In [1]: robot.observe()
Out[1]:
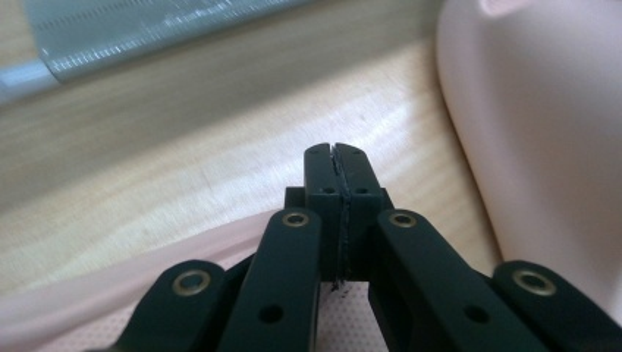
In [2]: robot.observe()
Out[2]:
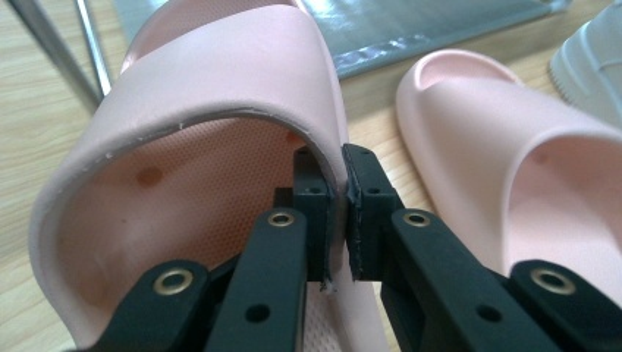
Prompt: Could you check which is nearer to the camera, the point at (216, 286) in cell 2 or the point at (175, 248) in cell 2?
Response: the point at (216, 286) in cell 2

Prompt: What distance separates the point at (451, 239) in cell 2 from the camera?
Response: 6.8 cm

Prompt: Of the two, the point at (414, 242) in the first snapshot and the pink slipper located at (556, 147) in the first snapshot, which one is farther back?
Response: the pink slipper located at (556, 147) in the first snapshot

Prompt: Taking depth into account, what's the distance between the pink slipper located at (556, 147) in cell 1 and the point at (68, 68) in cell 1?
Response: 18.9 cm

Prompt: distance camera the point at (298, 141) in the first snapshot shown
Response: 14.2 cm

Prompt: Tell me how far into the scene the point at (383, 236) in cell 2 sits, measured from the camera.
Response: 8.1 cm

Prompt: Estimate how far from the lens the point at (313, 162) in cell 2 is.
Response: 9.7 cm

